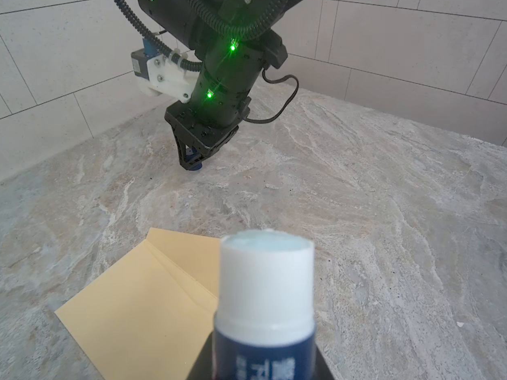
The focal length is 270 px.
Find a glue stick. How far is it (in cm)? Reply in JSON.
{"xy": [264, 317], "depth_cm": 6.0}
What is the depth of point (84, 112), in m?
0.520
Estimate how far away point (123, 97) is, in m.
0.571
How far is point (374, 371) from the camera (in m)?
0.241
